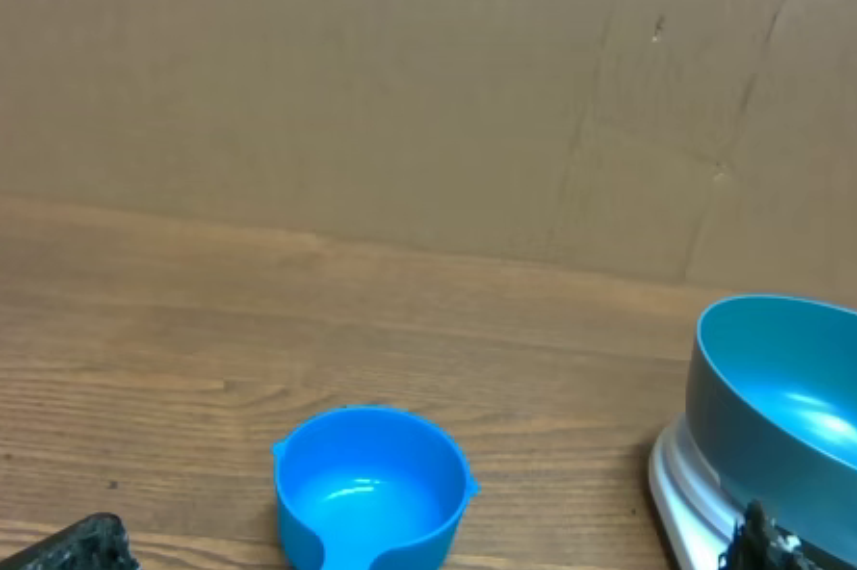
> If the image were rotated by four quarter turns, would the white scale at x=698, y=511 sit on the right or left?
right
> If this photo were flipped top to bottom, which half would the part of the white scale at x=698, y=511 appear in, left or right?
right
